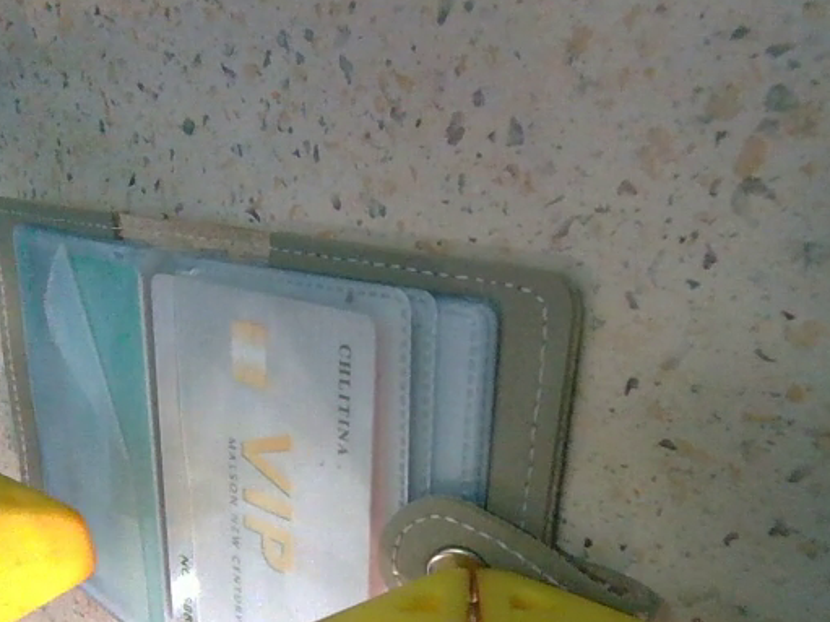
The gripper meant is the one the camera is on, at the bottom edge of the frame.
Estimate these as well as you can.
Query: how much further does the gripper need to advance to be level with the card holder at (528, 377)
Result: 1.2 centimeters
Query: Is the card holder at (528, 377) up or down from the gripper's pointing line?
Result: up
